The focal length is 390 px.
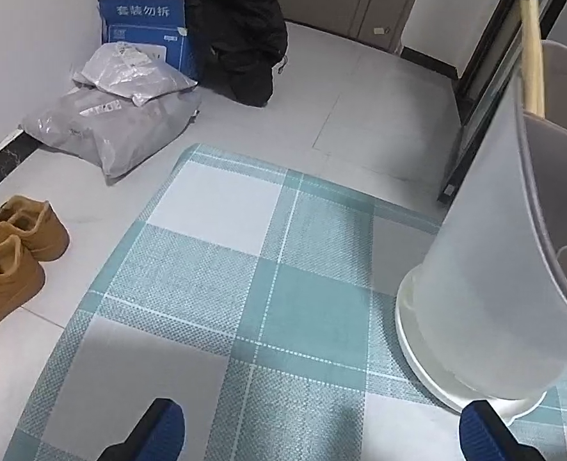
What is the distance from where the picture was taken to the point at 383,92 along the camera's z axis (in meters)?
1.643

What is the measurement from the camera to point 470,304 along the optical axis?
0.506ft

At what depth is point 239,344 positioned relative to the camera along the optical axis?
0.193 m

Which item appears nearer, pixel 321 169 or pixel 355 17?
pixel 321 169

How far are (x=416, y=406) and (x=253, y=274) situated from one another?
118 mm

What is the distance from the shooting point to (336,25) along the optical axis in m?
2.211

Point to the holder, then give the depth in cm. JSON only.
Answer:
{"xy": [532, 264], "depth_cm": 12.2}

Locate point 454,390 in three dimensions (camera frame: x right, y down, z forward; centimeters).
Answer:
(8.8, 8.0, 17.7)

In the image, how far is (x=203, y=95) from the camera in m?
1.282

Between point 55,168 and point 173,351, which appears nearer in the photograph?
point 173,351

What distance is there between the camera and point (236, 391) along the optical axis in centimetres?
17.5

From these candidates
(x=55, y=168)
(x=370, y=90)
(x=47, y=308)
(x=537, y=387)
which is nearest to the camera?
(x=537, y=387)

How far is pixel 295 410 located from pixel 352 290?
88 millimetres

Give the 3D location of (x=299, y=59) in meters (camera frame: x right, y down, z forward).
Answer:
(0.060, -0.806, 1.727)

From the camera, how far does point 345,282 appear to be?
239mm

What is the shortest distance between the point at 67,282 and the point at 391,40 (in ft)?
7.275

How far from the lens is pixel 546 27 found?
67.1 centimetres

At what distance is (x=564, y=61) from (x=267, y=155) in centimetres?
96.1
